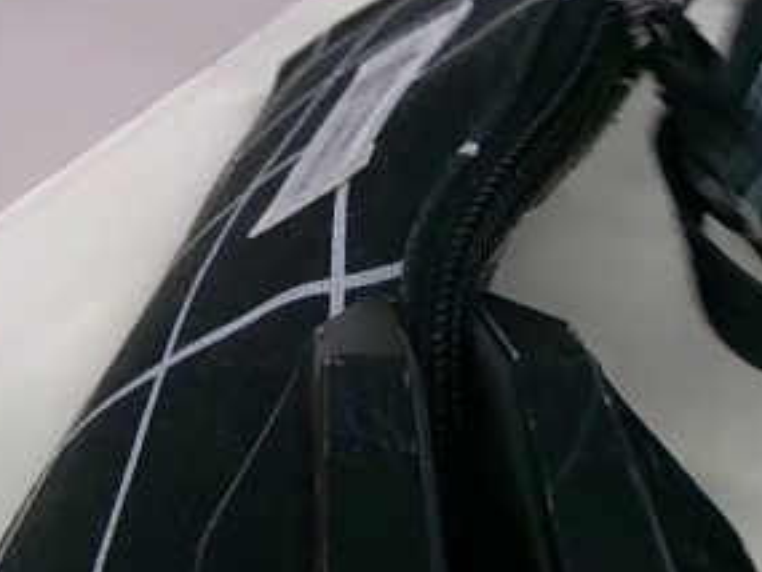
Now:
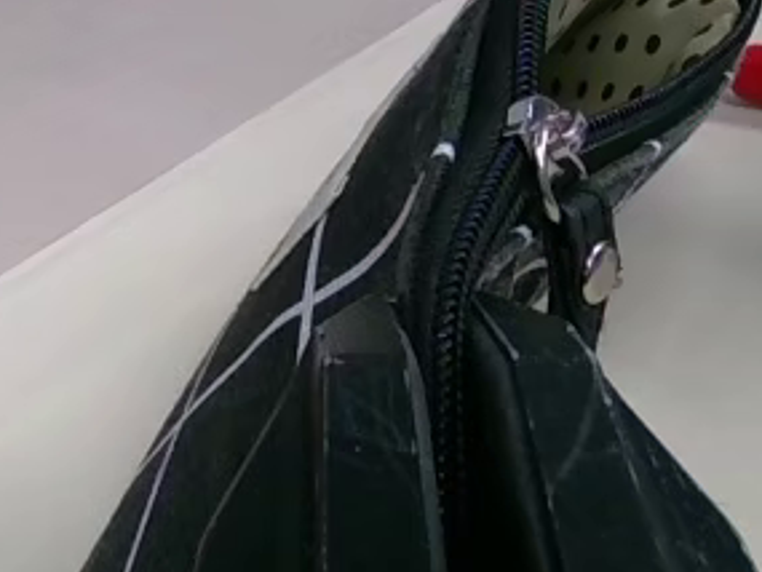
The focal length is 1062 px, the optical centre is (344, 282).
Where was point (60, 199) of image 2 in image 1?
[132, 81]
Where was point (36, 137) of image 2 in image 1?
[100, 25]
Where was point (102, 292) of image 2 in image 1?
[186, 165]
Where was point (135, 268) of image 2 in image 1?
[215, 140]
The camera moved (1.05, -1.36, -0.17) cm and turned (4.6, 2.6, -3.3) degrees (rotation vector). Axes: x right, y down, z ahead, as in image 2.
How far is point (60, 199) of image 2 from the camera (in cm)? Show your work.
Same point in image 1: (132, 81)
Lens distortion: small
Corrected for the turn = (132, 81) rotated by (-4.6, -2.6, 3.3) degrees = (94, 153)
Disparity in y = 153 - 199 = -46 px
Pixels from centre = 153 - 282 = -129 px
Depth = (focal length * move down - pixels from centre * move ahead) / disparity = (1062 * (-1.36) - (-129) * (-0.17)) / (-46) = (-1444.32 - 21.93) / (-46) = -1466.25 / (-46) = 31.9 cm
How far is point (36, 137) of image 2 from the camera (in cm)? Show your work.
Same point in image 1: (100, 25)
Lens distortion: small
Corrected for the turn = (100, 25) rotated by (-4.6, -2.6, 3.3) degrees = (66, 97)
Disparity in y = 97 - 137 = -40 px
Pixels from centre = 97 - 282 = -185 px
Depth = (focal length * move down - pixels from centre * move ahead) / disparity = (1062 * (-1.36) - (-185) * (-0.17)) / (-40) = (-1444.32 - 31.45) / (-40) = -1475.77 / (-40) = 36.9 cm
